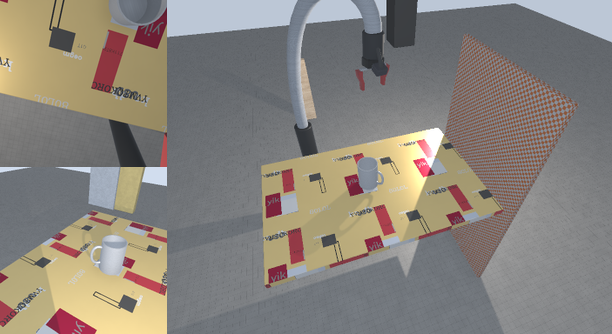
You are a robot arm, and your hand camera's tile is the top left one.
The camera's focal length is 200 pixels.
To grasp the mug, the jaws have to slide right.
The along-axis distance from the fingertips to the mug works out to 15 inches.
